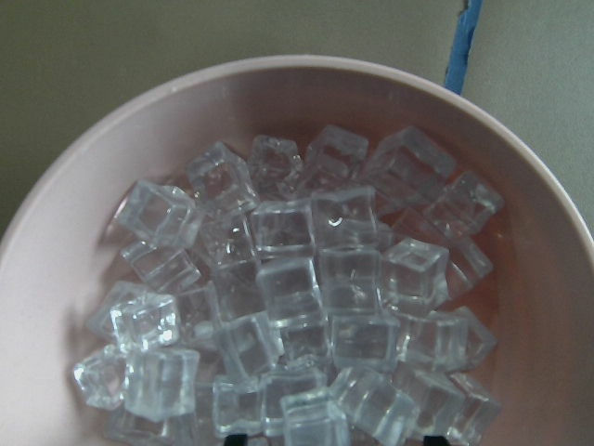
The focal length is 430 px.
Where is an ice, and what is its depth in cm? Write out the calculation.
Position in the image: (99, 375)
Edge pixels: (96, 406), (100, 351)
Span in pixels = sqrt((100 - 96)^2 + (406 - 351)^2) = 55 px
True span: about 2.1 cm
Distance = focal length * true span / span in pixels = 430 * 2.1 / 55 = 16.4 cm
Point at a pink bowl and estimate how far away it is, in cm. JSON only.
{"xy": [535, 302], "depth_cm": 16.2}
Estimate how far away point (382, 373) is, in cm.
16.8
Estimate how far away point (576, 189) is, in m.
0.232
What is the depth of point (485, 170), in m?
0.151
